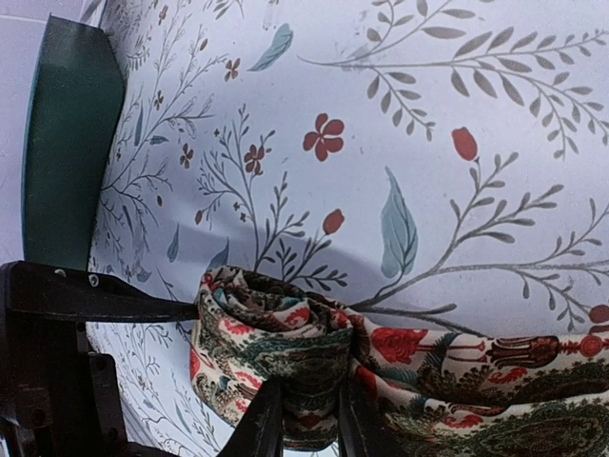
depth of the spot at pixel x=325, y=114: 10.7 cm
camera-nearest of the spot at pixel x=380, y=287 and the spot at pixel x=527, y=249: the spot at pixel x=527, y=249
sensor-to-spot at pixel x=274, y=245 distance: 12.5 cm
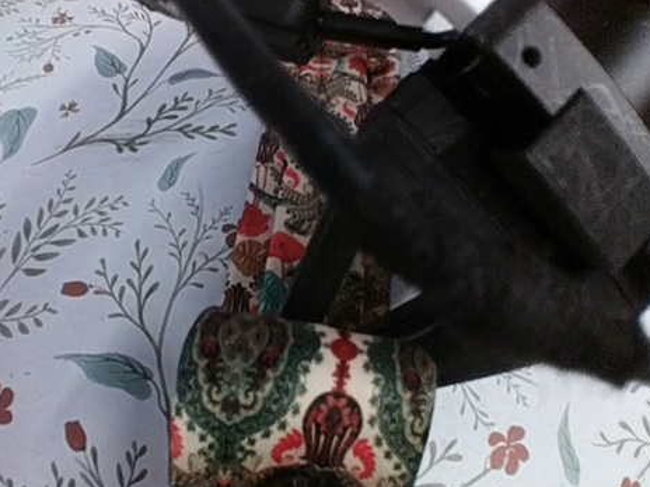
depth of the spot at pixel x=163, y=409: 12.9 cm
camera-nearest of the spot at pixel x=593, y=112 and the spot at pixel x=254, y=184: the spot at pixel x=593, y=112
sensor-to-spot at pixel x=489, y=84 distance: 7.4 cm
